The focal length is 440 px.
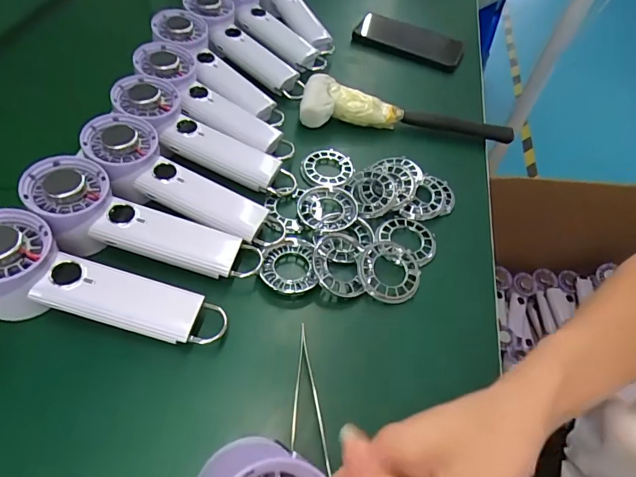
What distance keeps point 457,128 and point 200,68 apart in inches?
12.35

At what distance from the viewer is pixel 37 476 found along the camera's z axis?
0.388m

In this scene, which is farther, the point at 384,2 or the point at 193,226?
the point at 384,2

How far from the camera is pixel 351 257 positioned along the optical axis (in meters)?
0.405

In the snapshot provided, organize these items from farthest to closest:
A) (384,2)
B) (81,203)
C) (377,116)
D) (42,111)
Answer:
(42,111) → (384,2) → (377,116) → (81,203)

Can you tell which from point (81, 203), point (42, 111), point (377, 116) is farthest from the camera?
point (42, 111)

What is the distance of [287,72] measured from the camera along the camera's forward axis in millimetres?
547

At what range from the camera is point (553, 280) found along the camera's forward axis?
124.1cm

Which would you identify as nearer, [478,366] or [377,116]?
[478,366]

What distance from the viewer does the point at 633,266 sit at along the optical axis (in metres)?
0.343

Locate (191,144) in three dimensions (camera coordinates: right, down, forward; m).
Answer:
(-0.125, -0.094, 0.435)

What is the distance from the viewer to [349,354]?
0.400 metres

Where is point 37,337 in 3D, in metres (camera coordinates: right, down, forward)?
(-0.255, 0.090, 0.399)

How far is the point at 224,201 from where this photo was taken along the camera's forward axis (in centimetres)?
39.9

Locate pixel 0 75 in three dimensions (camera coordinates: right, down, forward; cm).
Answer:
(-104.9, -54.1, 144.9)

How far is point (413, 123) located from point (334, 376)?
32.5 centimetres

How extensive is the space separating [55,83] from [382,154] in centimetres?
139.5

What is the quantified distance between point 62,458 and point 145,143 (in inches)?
11.70

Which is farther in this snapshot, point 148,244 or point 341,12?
point 341,12

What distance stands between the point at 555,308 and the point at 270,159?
1098 mm

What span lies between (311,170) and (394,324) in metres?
0.191

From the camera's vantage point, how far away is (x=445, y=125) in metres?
0.531

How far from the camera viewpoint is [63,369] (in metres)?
0.406
